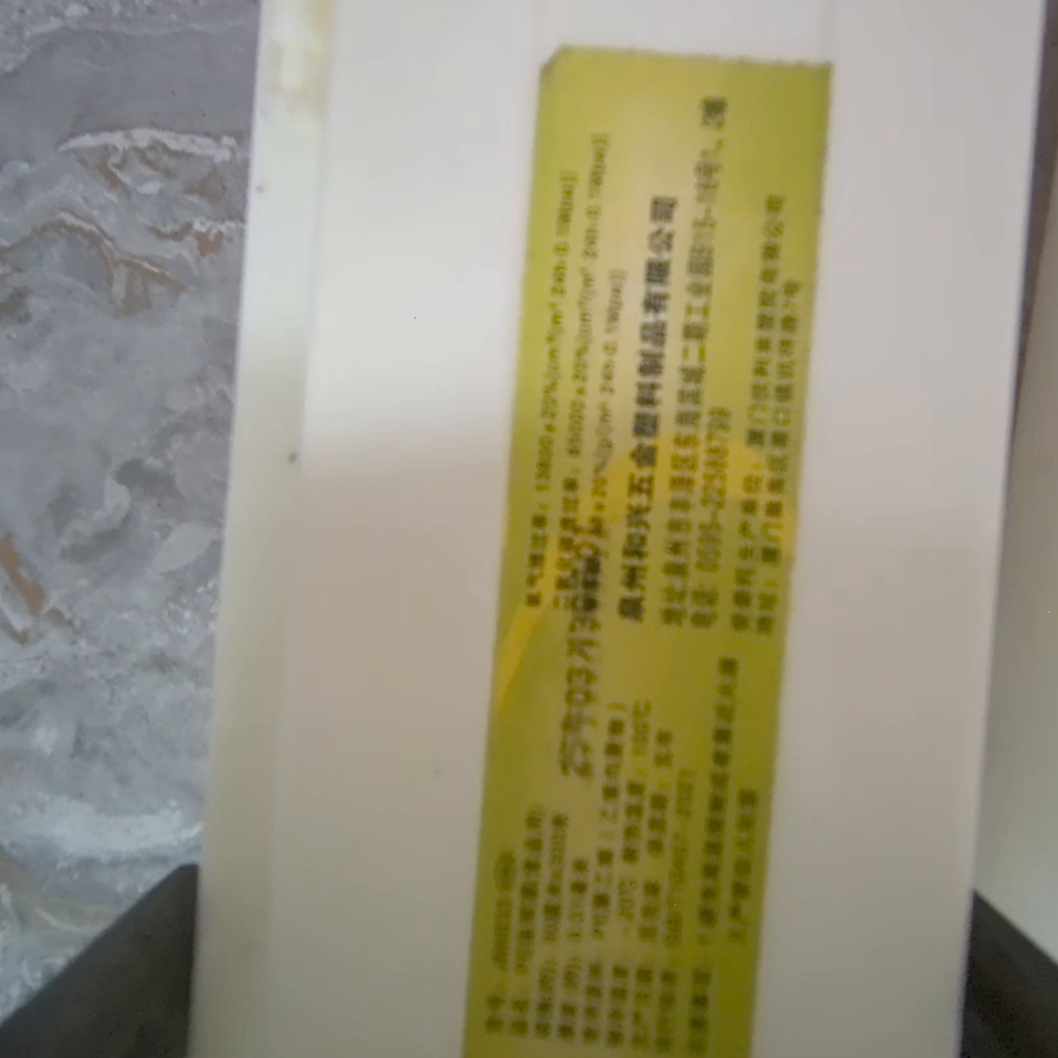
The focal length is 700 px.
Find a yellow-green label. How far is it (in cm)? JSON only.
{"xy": [679, 145], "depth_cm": 7.0}
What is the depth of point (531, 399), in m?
0.070
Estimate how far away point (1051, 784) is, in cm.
16.0
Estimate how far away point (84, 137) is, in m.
0.167
